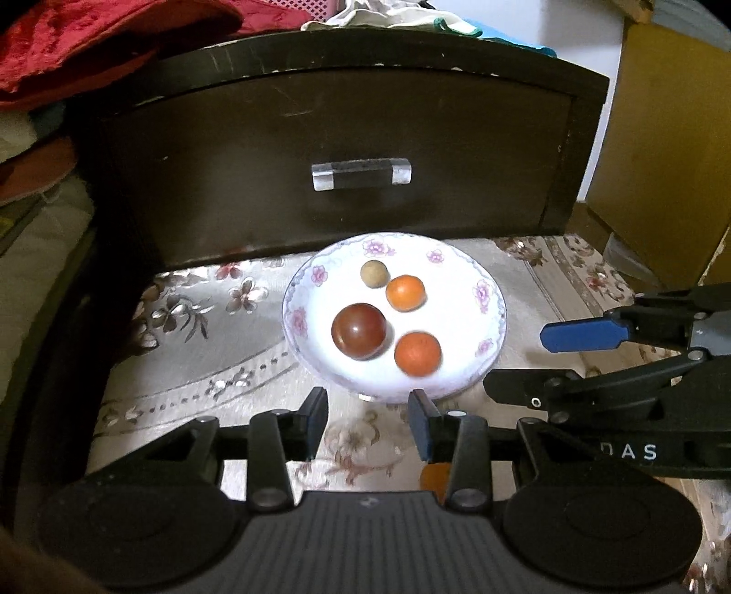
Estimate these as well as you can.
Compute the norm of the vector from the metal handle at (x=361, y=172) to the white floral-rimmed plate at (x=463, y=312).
roughly 15.1 centimeters
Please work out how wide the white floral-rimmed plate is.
roughly 17.4 centimeters
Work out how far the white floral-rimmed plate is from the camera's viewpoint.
roughly 28.9 centimeters
